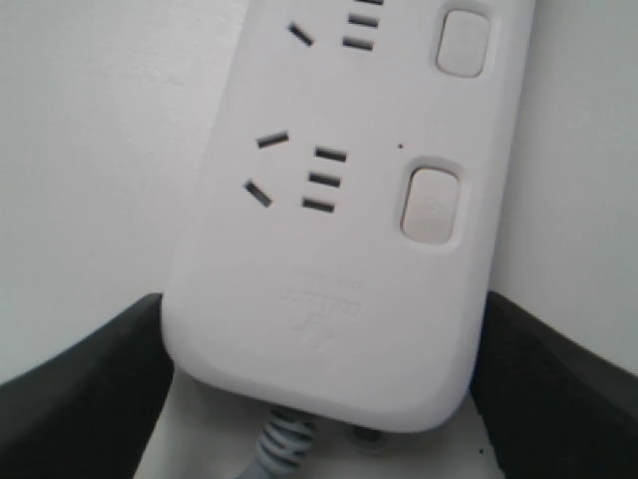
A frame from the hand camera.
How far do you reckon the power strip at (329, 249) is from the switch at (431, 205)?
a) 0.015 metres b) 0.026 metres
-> b
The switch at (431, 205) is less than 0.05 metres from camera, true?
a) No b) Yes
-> a
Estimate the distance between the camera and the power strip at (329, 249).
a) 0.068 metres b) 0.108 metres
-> b
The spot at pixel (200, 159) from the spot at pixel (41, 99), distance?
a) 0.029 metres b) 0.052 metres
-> b
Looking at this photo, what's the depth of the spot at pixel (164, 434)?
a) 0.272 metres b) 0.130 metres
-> b
